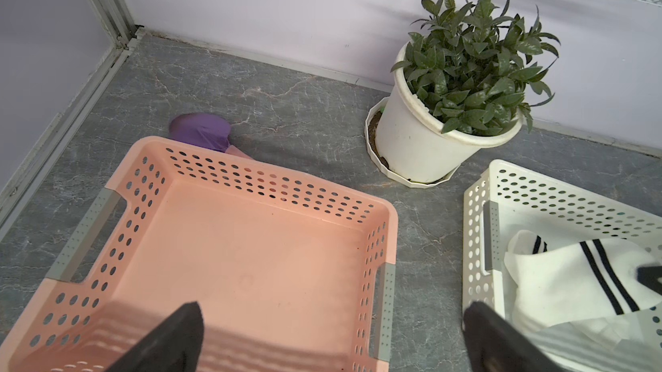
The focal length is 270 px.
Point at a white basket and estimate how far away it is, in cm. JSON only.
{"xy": [515, 200], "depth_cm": 43.2}
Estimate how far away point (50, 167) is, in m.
0.345
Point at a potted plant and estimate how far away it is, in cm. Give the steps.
Position in the image: (464, 70)
Edges: (397, 62), (532, 121)
Size in the image = sqrt((532 - 397)^2 + (121 - 62)^2) = 147 px
Physical size: about 16.9 cm
Depth = focal length * physical size / size in the image = 270 * 16.9 / 147 = 31.0 cm
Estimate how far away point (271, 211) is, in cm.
36.3
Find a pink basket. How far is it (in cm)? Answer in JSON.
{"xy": [245, 236], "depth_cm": 34.3}
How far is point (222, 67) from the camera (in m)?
0.468
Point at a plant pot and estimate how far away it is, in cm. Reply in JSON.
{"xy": [421, 153], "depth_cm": 35.6}
